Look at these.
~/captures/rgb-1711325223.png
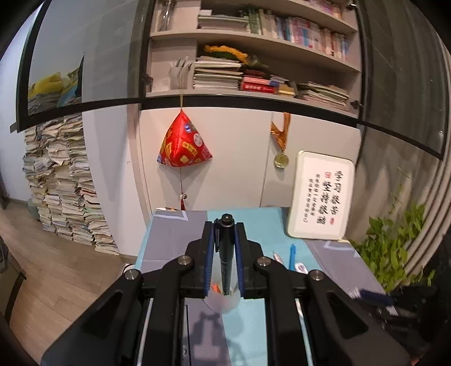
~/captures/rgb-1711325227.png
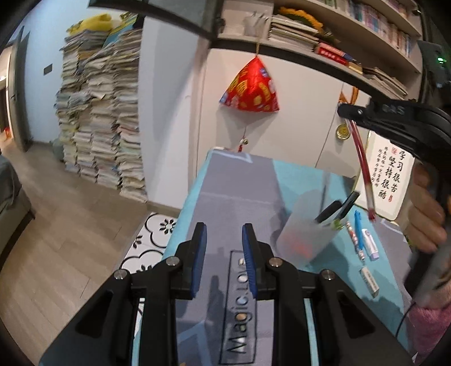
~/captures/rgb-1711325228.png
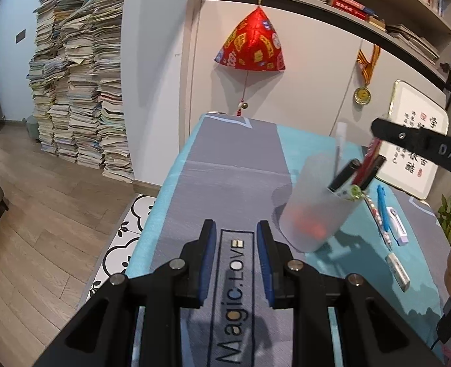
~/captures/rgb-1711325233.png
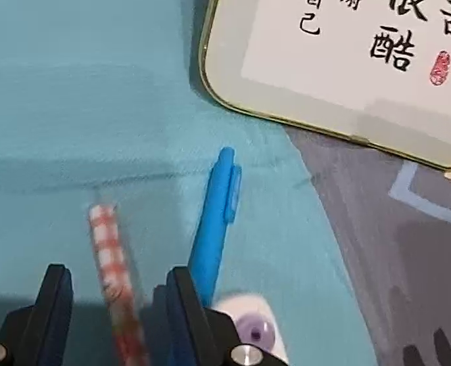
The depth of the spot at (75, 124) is 7 in.
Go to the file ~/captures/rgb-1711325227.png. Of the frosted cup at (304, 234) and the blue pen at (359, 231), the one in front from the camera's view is the frosted cup.
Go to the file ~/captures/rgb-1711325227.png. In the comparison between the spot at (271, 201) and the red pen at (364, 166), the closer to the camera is the red pen at (364, 166).
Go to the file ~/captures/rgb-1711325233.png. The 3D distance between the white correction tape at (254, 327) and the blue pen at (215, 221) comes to 2 in.
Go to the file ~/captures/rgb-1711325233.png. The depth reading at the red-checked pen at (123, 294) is 5 in.
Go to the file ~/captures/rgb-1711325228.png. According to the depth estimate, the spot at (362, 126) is 23 in from the camera.
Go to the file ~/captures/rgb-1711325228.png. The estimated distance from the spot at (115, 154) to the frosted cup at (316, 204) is 38 in.
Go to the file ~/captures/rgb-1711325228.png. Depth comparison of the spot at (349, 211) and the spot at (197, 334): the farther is the spot at (349, 211).
